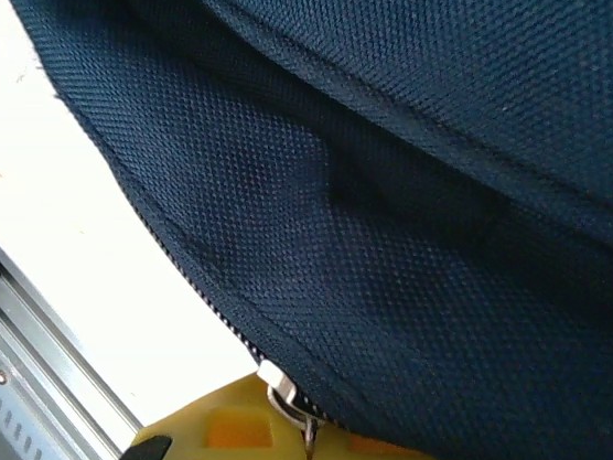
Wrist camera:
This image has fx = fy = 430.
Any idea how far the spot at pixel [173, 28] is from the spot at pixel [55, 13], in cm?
2.2 cm
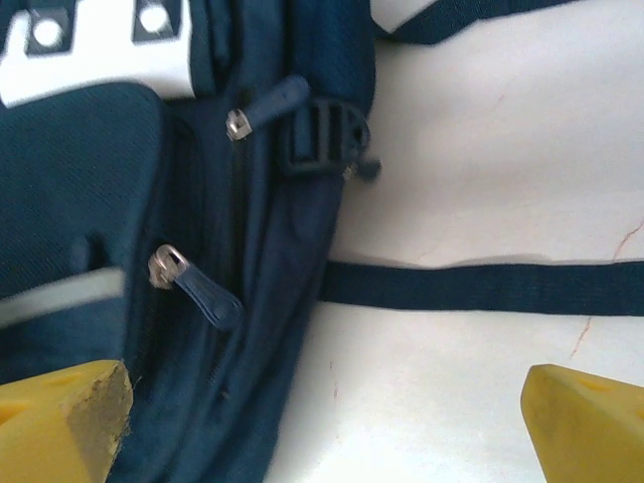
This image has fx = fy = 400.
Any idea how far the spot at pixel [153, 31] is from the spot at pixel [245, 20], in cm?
4.5 cm
